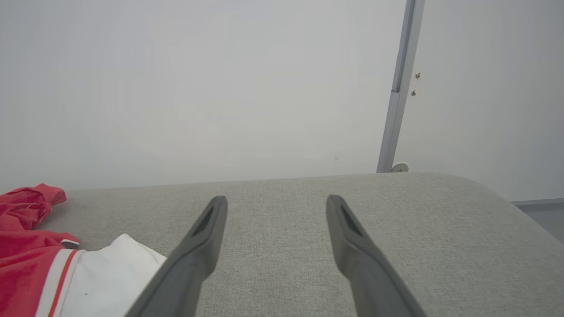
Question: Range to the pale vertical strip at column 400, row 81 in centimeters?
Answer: The pale vertical strip at column 400, row 81 lies at roughly 57.0 centimeters from the camera.

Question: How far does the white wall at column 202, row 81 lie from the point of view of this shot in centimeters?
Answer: The distance from the camera to the white wall at column 202, row 81 is 48.0 centimeters.

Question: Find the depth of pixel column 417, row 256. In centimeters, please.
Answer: In camera coordinates, pixel column 417, row 256 has a depth of 26.2 centimeters.

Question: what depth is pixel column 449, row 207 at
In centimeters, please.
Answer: Along the camera's viewing axis, pixel column 449, row 207 is 34.0 centimeters out.

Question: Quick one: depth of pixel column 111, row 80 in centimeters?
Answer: The distance between the camera and pixel column 111, row 80 comes out to 46.2 centimeters.

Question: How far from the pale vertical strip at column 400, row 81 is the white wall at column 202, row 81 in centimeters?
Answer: The distance separating the white wall at column 202, row 81 and the pale vertical strip at column 400, row 81 is roughly 43.5 centimeters.

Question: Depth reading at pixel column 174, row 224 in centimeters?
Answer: From the lens, pixel column 174, row 224 is about 31.4 centimeters away.

